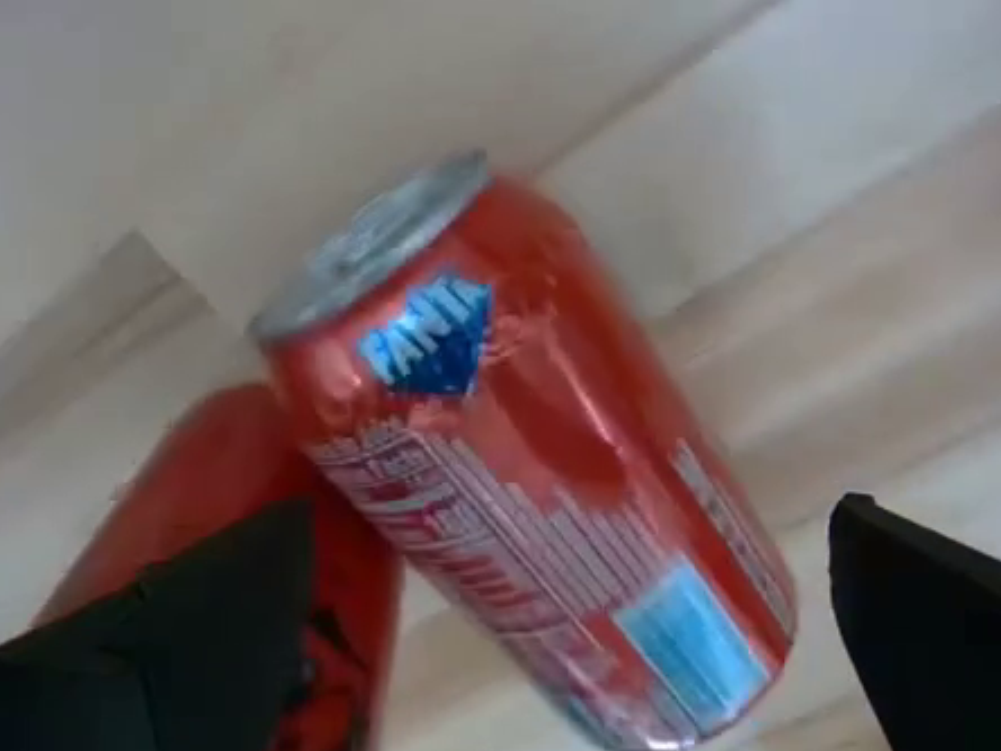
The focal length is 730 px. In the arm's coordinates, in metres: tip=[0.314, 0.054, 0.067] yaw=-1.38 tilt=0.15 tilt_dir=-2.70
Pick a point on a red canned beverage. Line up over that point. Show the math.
Red canned beverage: at (499, 427)
Spot straight below the gripper: (574, 527)
Offset right in the picture ≈ -0.012 m
Offset up in the picture ≈ 0.018 m
Picture right, in the arm's axes = (cos(yaw), sin(yaw)) = (cos(-1.38), sin(-1.38)) = (0.190, -0.982)
Picture up, in the arm's axes = (-sin(yaw), cos(yaw)) = (0.982, 0.190)
Move = offset right · picture right + offset up · picture up = -0.012 · (0.190, -0.982) + 0.018 · (0.982, 0.190) = (0.015, 0.015) m
New position = tip + move = (0.314, 0.054) + (0.015, 0.015) = (0.329, 0.069) m
Length of the move = √(0.015² + 0.015²) = 0.021 m
Lined up before moving (within 0.02 m)? 0.021 ≥ 0.02, so no
